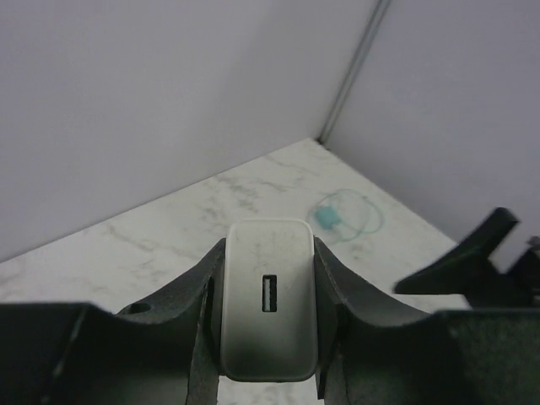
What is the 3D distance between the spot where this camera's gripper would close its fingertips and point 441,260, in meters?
0.23

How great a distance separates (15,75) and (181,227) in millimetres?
336

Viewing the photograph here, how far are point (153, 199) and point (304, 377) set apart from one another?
58.8 cm

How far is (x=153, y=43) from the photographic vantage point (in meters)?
0.43

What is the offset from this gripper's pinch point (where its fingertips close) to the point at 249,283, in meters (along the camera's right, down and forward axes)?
(-0.007, 0.008, -0.038)

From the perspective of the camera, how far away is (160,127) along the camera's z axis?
53.6 cm

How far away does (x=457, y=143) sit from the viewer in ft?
2.62

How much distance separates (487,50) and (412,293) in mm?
641

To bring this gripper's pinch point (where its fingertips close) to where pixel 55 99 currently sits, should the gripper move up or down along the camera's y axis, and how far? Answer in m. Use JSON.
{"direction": "up", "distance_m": 0.141}

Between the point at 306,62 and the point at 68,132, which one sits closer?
the point at 68,132

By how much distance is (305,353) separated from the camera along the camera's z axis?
103mm

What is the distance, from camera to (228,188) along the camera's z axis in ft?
2.37

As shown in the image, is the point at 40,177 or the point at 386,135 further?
the point at 386,135

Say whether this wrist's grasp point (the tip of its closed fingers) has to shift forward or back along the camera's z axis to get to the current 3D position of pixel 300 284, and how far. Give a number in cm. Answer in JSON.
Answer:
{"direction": "back", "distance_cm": 3.7}

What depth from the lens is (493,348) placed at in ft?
0.10

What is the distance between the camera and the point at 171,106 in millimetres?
526

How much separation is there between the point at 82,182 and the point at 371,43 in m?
0.74

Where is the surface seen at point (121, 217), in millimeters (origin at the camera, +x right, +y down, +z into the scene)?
(-275, 25, 588)

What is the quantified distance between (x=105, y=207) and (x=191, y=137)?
19.0cm

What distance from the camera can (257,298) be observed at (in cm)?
11.0

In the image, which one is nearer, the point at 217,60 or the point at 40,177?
the point at 40,177

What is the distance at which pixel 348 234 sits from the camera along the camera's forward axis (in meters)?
0.72

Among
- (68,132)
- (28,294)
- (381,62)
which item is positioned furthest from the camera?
(381,62)

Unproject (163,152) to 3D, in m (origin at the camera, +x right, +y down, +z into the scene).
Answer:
(-0.195, -0.090, 0.577)

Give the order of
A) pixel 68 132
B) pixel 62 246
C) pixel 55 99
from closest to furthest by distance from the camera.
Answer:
1. pixel 55 99
2. pixel 68 132
3. pixel 62 246

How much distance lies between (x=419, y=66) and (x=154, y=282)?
75.2 centimetres

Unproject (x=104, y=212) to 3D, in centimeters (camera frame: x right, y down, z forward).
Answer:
(-29.0, 1.5, 55.8)
